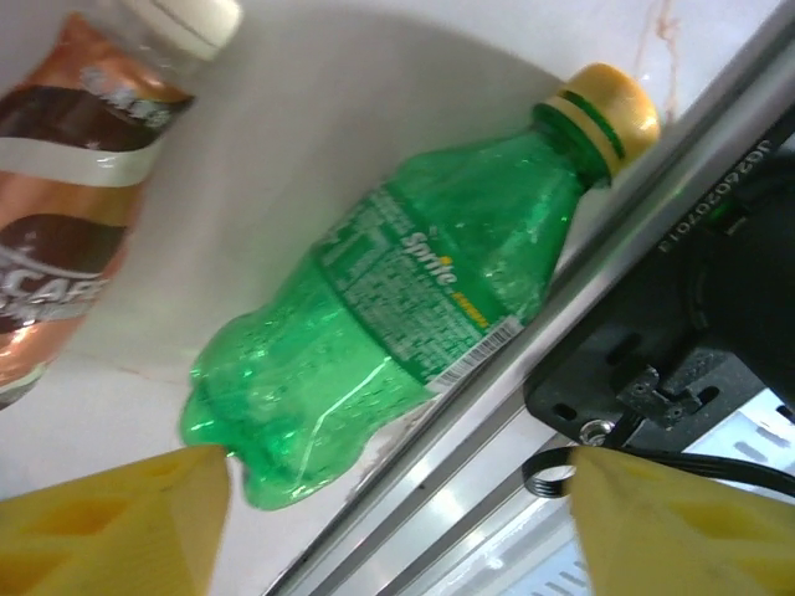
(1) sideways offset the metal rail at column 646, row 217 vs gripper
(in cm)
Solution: right 8.6 centimetres
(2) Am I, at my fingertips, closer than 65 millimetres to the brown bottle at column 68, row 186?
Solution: nope
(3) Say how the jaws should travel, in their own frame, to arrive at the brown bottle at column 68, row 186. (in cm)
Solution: left 9.1 centimetres, up 4.0 centimetres, forward 6.2 centimetres
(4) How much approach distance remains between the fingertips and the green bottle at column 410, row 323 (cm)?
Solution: 4.0 centimetres
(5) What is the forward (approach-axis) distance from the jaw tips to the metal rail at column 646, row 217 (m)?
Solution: 0.097 metres
